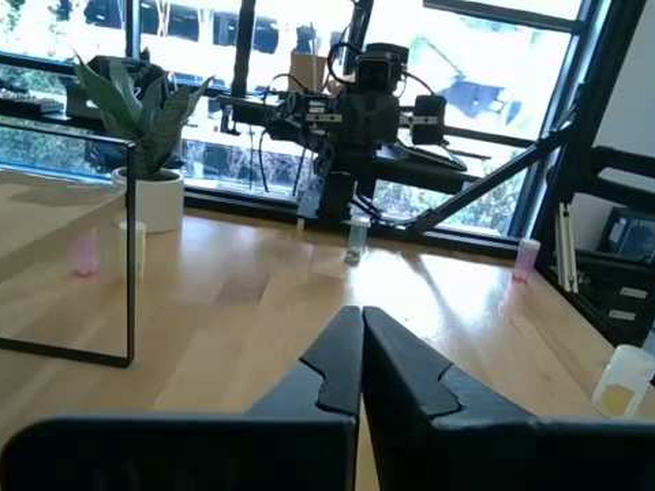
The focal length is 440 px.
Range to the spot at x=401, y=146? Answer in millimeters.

About 654 mm.

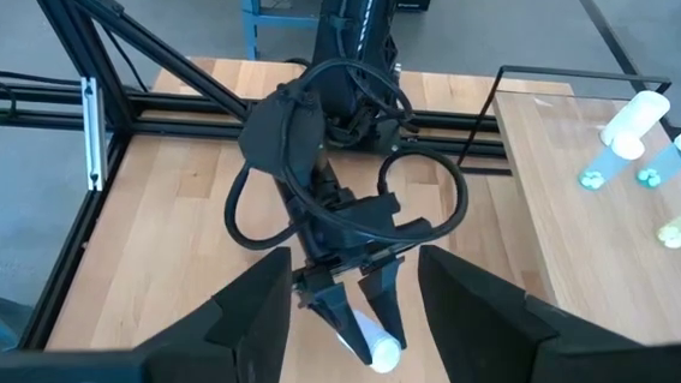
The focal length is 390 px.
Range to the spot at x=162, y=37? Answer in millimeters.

About 1972 mm.

